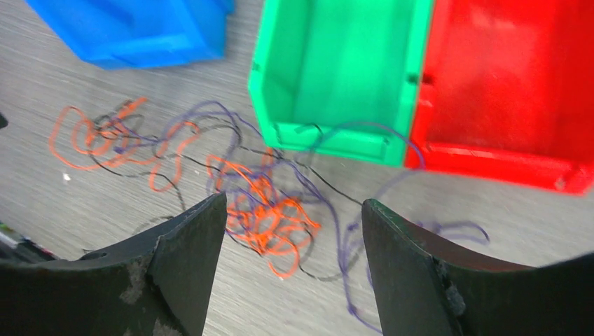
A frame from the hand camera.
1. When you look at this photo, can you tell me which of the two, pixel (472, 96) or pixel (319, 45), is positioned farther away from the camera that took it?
Pixel (319, 45).
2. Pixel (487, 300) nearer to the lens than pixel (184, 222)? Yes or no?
Yes.
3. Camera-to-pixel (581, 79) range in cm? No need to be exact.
~21 cm.
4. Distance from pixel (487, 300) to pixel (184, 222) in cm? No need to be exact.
~9 cm.
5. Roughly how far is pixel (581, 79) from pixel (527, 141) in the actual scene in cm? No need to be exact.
~5 cm.
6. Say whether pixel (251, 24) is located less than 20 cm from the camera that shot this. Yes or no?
No.
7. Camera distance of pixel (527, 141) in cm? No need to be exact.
~24 cm.
